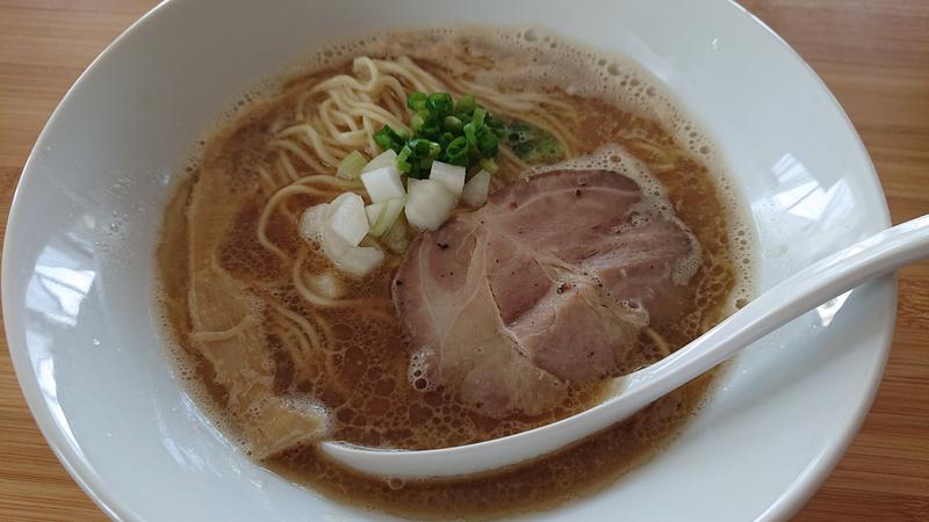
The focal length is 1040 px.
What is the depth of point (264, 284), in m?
0.291
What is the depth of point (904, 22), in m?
0.332
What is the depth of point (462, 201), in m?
0.303
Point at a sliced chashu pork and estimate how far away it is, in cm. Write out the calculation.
Location: (540, 289)
Edges: (412, 345), (682, 226)
Size in pixels = sqrt((682 - 412)^2 + (345 - 226)^2) = 295 px
Real size ≈ 8.0 cm
Distance = focal length * real size / size in pixels = 1040 * 8.0 / 295 = 28.2 cm
